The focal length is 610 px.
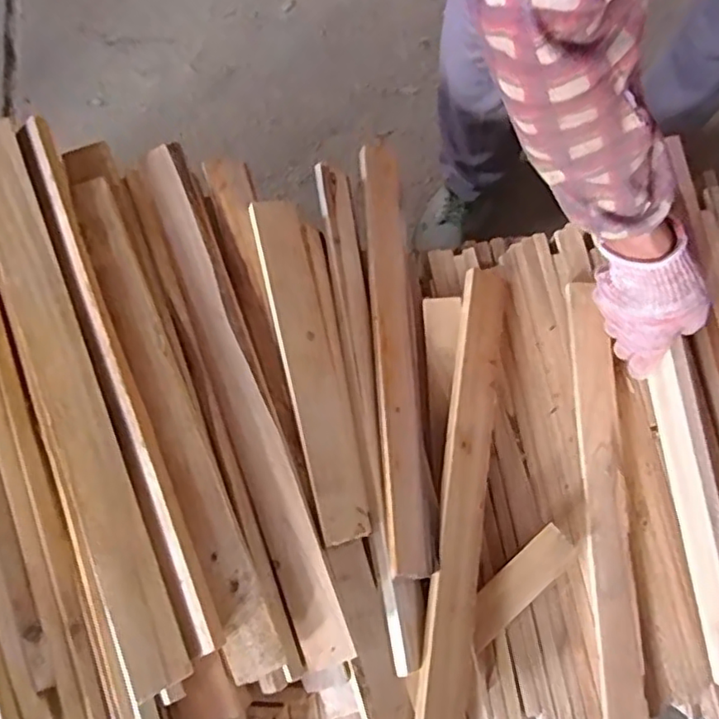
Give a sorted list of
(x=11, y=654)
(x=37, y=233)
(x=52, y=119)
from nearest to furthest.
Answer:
(x=11, y=654) → (x=37, y=233) → (x=52, y=119)

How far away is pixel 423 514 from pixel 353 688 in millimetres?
156

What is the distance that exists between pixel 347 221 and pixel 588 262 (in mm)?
260

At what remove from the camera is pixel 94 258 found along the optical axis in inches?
22.09

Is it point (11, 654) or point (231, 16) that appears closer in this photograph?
point (11, 654)

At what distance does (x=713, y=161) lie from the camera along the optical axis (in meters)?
1.033

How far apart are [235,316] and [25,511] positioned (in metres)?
0.235

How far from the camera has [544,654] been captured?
1.884 ft

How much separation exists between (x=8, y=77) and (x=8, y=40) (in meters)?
0.068

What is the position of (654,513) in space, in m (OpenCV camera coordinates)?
(0.297, 0.155, 0.594)

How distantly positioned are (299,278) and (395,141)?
1.731ft

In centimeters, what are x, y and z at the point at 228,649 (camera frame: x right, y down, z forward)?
(-10.3, 22.8, 47.5)

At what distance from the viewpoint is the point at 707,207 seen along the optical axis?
0.629m

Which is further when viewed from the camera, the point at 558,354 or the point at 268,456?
the point at 558,354

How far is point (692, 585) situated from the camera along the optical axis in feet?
1.871

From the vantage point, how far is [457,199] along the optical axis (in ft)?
2.995

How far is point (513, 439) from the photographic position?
0.627 m

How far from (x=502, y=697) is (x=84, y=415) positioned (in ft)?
1.502

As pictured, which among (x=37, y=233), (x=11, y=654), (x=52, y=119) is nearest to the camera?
(x=11, y=654)

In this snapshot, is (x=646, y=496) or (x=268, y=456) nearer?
(x=268, y=456)

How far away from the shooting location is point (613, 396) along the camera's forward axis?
0.618 m

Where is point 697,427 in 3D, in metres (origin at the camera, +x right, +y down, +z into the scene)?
(0.320, 0.064, 0.561)

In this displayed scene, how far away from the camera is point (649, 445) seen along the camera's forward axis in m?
0.612
